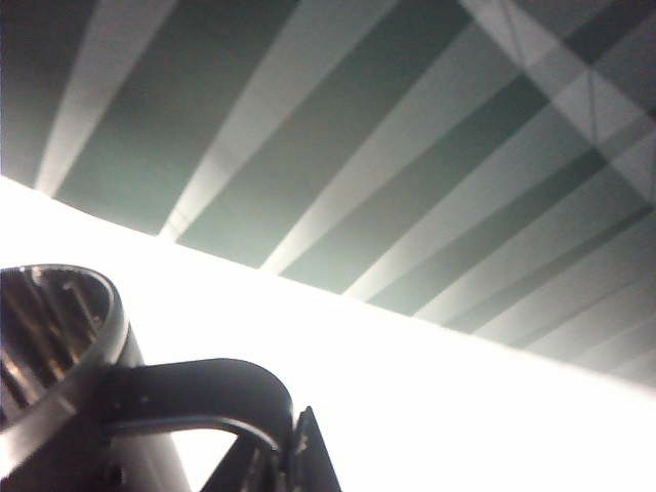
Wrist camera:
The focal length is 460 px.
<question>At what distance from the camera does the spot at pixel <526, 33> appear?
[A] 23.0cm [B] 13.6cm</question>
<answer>[A] 23.0cm</answer>
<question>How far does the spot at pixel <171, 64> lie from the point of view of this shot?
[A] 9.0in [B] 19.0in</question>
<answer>[A] 9.0in</answer>
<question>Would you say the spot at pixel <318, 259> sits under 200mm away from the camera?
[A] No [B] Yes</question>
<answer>[A] No</answer>
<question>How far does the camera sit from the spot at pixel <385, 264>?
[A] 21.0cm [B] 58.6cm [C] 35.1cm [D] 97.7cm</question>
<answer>[C] 35.1cm</answer>
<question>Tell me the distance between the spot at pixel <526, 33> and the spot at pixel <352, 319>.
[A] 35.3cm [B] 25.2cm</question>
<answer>[B] 25.2cm</answer>
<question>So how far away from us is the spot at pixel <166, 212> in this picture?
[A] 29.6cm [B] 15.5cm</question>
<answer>[A] 29.6cm</answer>
